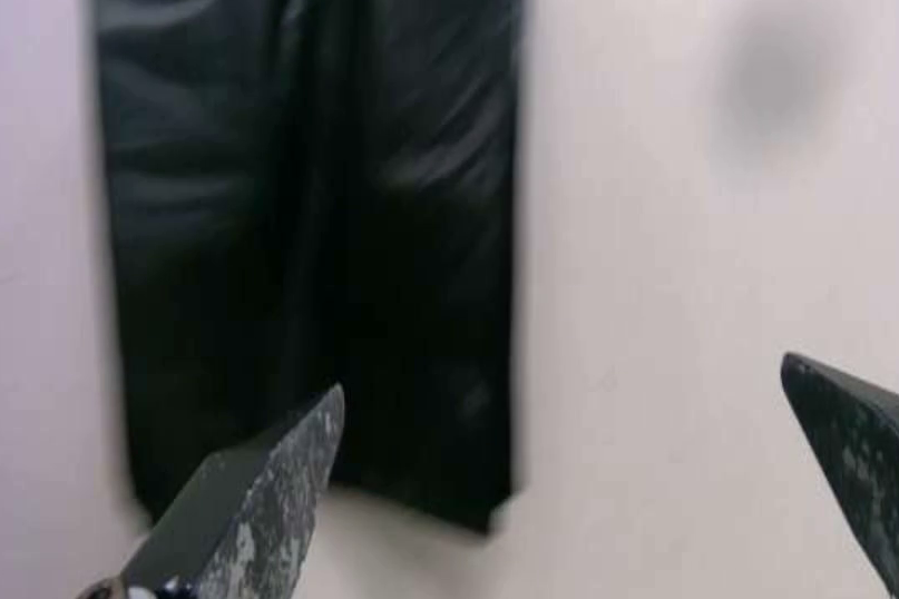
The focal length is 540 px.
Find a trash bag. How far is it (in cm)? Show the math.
Location: (308, 86)
Edge pixels: (110, 229), (511, 229)
Size in pixels = 511 - 110 = 401 px
True size ≈ 23.6 cm
Distance = focal length · true size / size in pixels = 540 · 23.6 / 401 = 31.8 cm
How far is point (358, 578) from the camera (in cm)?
44.2
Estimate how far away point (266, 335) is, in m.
0.359
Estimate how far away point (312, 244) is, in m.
0.358
